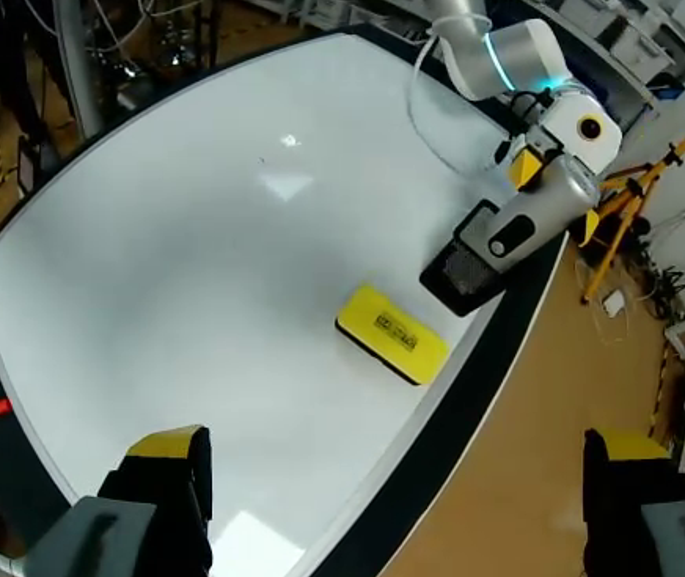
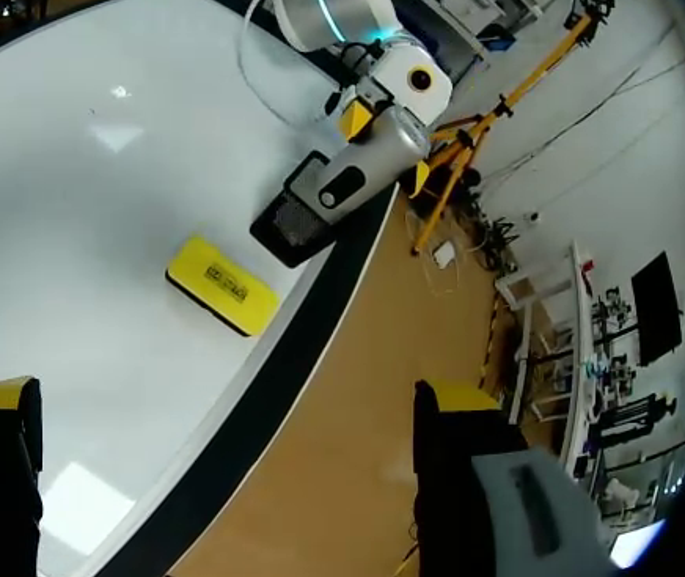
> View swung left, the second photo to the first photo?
yes
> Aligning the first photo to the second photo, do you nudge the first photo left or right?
left
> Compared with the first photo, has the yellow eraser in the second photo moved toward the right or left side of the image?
left
